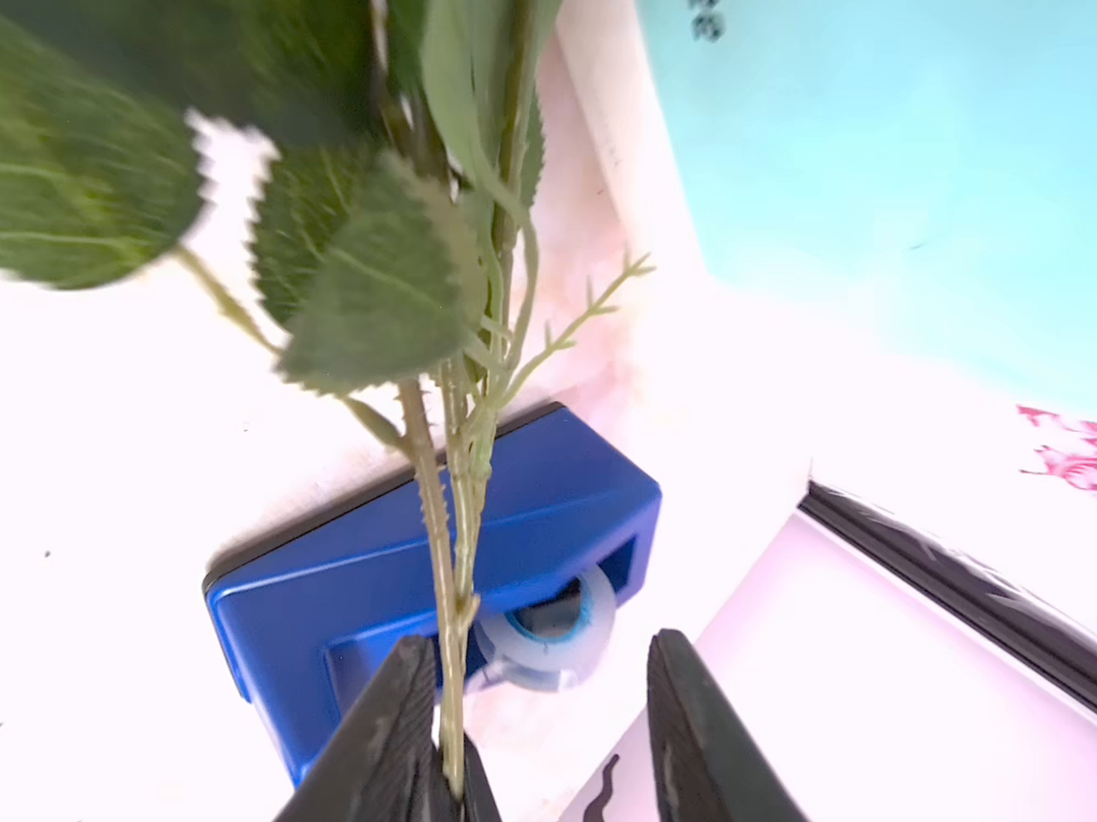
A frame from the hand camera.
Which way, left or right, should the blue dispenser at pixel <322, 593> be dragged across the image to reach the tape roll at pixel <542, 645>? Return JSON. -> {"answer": "right"}
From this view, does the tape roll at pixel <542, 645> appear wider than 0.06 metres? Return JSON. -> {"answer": false}
